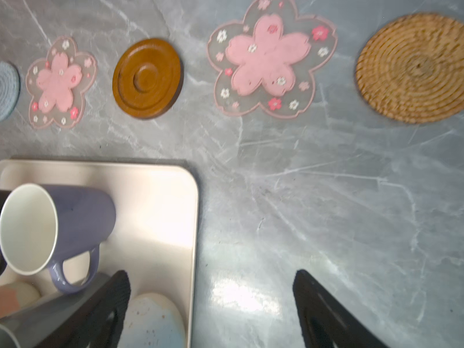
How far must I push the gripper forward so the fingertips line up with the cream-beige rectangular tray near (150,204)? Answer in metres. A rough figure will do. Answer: Approximately 0.16 metres
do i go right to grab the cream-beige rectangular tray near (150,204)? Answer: No
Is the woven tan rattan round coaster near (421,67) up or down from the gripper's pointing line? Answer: Up
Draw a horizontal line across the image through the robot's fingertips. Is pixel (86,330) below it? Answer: Yes
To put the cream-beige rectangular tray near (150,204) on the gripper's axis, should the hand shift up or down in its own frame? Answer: Down
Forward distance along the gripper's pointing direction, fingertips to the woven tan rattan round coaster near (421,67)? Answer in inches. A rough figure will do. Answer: Approximately 6 inches
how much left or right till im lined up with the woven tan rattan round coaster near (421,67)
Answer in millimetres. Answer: 216 millimetres to the right
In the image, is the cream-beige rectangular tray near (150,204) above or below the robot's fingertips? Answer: Above
